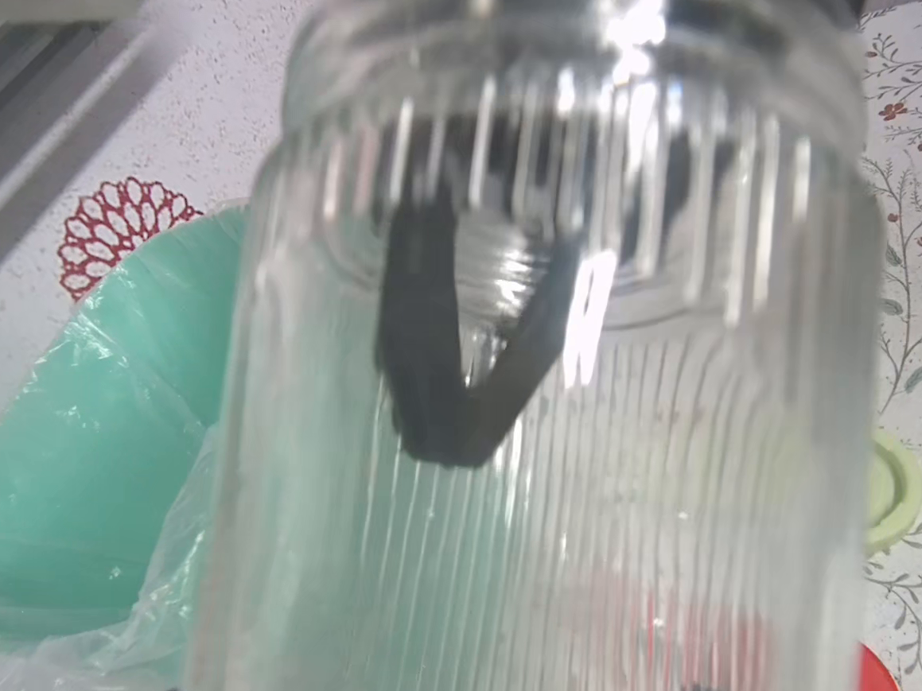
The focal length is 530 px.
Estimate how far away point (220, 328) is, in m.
0.341
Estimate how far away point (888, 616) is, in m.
0.290
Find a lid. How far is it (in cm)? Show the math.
Position in the image: (895, 481)
Opposite edges: (894, 541), (896, 440)
Size in the image = sqrt((896 - 894)**2 + (541 - 440)**2) = 101 px
Real size ~ 5.7 cm
Distance = focal length * real size / size in the image = 530 * 5.7 / 101 = 29.9 cm
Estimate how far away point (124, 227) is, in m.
0.521
